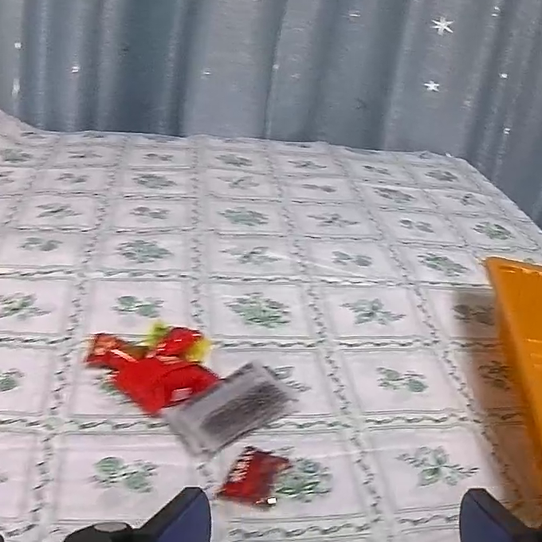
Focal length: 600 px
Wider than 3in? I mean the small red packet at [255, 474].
no
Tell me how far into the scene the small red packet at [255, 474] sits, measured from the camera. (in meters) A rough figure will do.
0.34m
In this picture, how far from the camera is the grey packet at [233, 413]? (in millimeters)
372mm
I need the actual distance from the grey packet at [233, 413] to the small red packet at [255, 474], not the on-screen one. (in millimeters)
47mm
